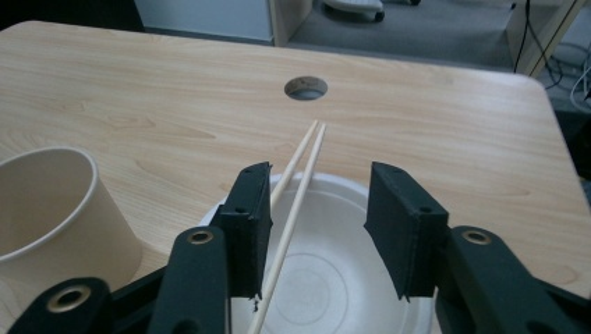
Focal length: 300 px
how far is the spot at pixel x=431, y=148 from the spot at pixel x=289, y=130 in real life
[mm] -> About 135 millimetres.
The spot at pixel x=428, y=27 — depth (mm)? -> About 1699 millimetres.
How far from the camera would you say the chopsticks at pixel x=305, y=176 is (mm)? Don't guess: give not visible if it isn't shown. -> About 199 millimetres.
